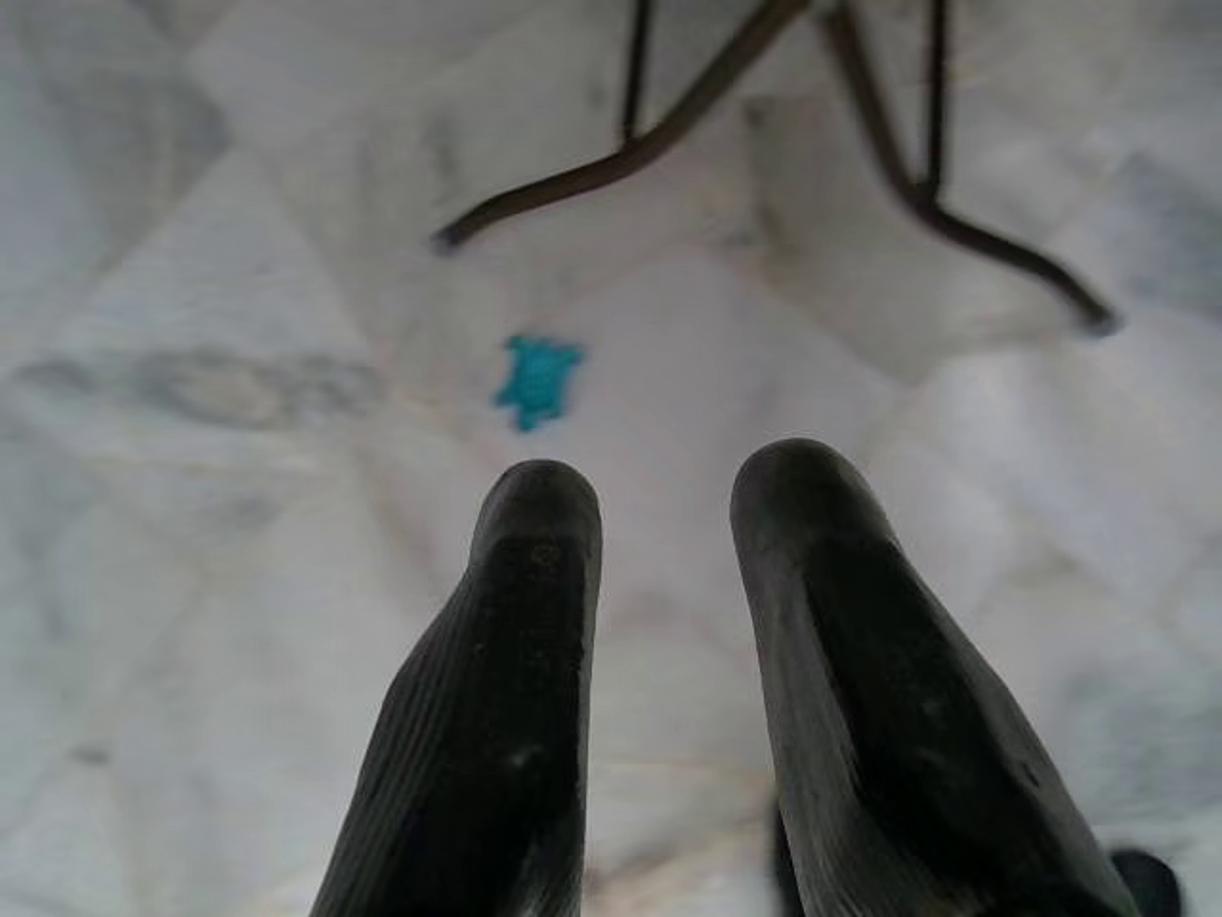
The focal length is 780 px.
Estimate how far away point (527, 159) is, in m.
0.81
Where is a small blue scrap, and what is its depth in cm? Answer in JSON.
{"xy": [541, 379], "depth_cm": 70.5}
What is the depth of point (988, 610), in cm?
65.3
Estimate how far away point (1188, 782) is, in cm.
61.4
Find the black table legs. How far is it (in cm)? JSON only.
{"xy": [705, 92], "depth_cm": 51.4}
